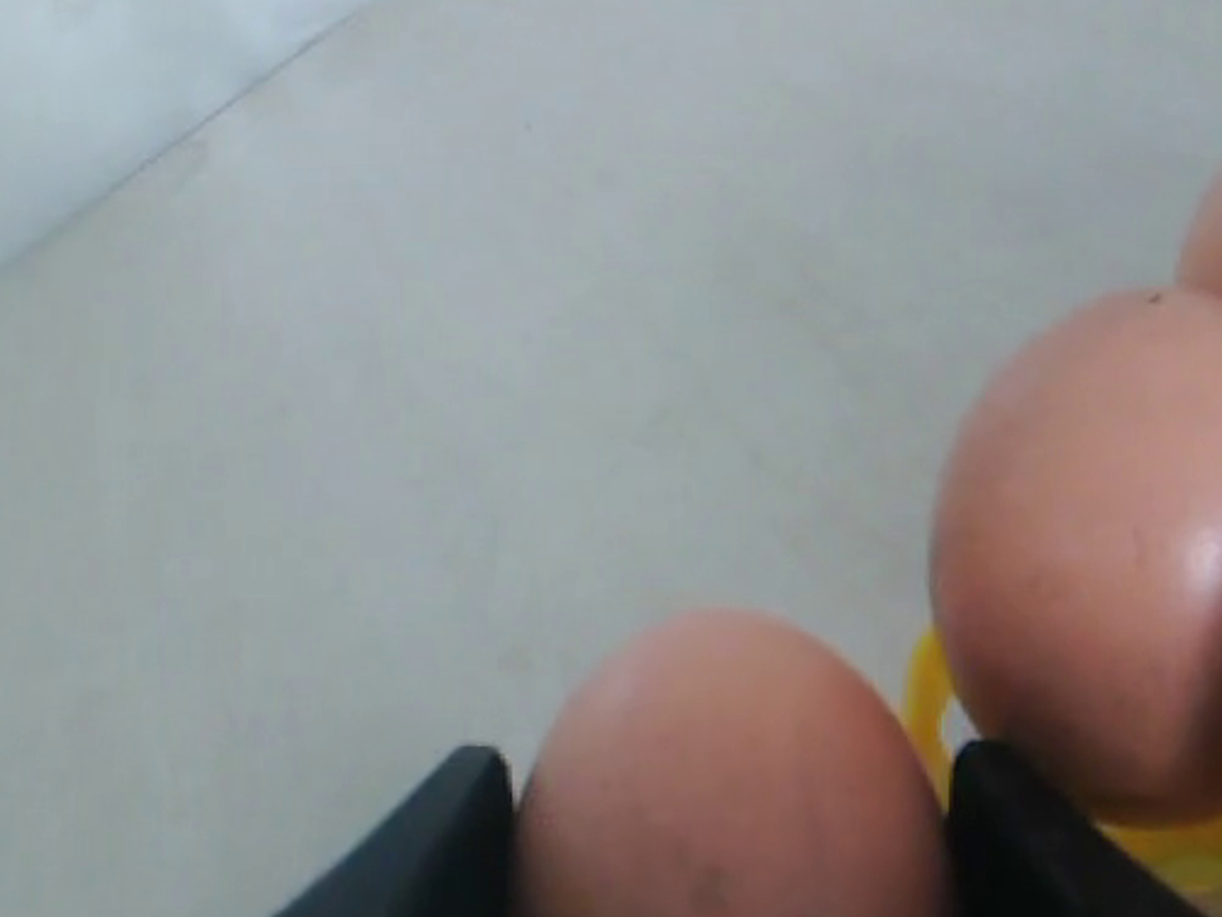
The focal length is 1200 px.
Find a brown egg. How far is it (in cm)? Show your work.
Position in the image: (732, 874)
Opposite edges: (515, 876), (950, 876)
Size in pixels = 950 - 515 = 435 px
Actual size ≈ 3.7 cm
Depth = focal length * actual size / size in pixels = 1200 * 3.7 / 435 = 10.2 cm
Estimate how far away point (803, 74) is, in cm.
35.6
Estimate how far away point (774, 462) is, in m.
0.248
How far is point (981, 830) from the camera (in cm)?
10.8
